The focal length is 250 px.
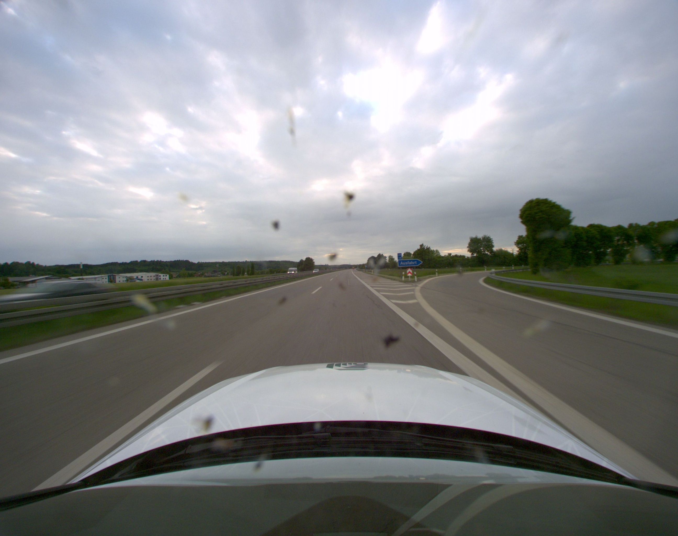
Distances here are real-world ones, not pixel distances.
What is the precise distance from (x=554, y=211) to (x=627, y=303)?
32.2 metres

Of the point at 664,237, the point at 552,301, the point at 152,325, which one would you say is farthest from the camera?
the point at 664,237

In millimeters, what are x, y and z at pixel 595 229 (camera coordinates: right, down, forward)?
(53978, -7878, 54308)

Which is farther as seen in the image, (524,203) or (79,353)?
(524,203)

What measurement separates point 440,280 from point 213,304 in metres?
23.1

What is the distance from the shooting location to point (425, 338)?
5.38 meters

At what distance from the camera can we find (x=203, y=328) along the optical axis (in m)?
6.78

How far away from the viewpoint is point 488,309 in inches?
340

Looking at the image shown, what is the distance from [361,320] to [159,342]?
4.83 m

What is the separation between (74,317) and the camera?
7203 mm

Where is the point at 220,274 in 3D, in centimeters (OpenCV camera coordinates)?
(-2357, 158, 4842)

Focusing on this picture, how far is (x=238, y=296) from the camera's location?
49.0 ft

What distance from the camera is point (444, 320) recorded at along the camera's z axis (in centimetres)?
705

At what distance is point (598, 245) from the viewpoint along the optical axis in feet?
188

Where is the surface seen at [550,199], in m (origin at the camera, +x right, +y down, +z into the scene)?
(27.98, -8.89, 34.32)

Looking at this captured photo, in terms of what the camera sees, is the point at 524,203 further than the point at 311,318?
Yes

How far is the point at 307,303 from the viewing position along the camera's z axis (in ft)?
36.5

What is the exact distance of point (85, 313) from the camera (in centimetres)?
759

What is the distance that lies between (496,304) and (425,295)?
13.0 feet

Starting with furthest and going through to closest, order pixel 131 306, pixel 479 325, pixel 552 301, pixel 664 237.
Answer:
pixel 664 237 → pixel 552 301 → pixel 131 306 → pixel 479 325

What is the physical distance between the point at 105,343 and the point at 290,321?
160 inches

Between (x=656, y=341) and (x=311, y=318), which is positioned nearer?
(x=656, y=341)

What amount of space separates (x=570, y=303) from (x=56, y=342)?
51.5 feet
